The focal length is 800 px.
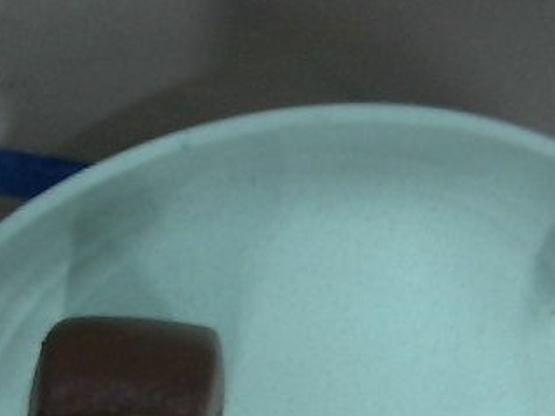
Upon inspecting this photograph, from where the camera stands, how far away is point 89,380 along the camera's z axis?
0.139 m

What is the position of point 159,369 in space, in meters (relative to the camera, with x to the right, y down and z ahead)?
(-0.021, 0.029, 0.142)

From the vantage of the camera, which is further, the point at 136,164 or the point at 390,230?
the point at 390,230

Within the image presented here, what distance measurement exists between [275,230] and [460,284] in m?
0.046

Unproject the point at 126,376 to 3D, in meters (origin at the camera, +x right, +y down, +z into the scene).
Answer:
(-0.027, 0.030, 0.140)

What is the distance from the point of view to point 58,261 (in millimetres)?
160

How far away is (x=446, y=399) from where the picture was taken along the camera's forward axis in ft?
0.657

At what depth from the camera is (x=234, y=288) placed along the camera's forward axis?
6.94 inches

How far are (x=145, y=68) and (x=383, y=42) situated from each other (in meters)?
0.047

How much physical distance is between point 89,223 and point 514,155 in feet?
0.269

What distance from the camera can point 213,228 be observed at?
0.169m

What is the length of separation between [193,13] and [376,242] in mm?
63

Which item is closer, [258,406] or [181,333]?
[181,333]

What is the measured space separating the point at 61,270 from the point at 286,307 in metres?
0.051

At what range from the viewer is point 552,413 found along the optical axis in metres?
0.206

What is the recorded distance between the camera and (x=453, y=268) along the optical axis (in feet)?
0.603

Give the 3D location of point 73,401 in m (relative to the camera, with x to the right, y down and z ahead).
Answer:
(-0.036, 0.034, 0.138)

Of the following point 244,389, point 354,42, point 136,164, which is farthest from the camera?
point 244,389

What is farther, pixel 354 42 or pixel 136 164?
pixel 354 42

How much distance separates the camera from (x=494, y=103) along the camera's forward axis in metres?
0.172

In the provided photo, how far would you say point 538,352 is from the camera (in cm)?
19.8

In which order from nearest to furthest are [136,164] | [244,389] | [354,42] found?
[136,164] → [354,42] → [244,389]

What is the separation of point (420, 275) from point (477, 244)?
1.4 cm
